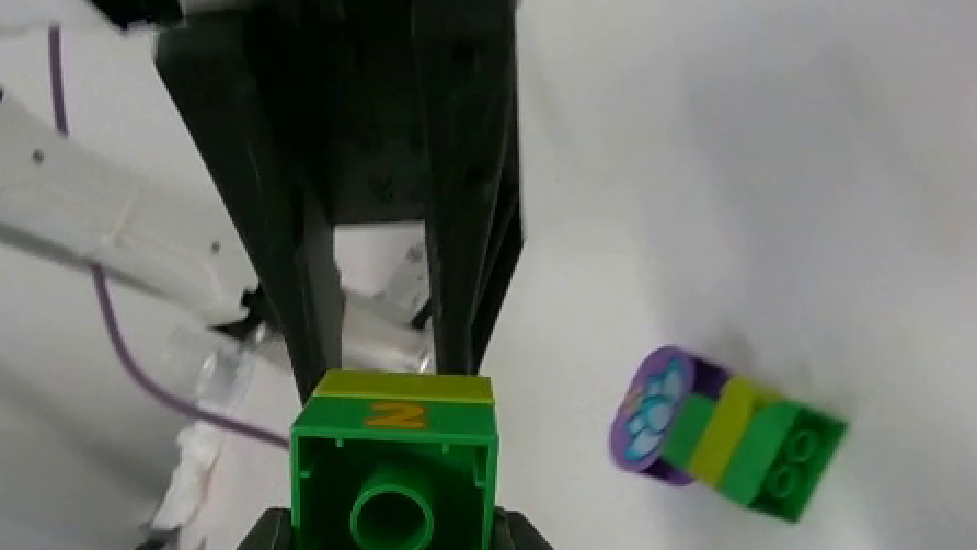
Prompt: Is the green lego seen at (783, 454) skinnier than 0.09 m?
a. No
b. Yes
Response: b. Yes

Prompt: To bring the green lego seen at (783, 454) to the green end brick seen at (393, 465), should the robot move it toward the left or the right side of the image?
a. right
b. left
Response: b. left

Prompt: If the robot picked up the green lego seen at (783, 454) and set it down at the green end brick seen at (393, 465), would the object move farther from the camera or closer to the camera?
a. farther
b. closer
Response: b. closer

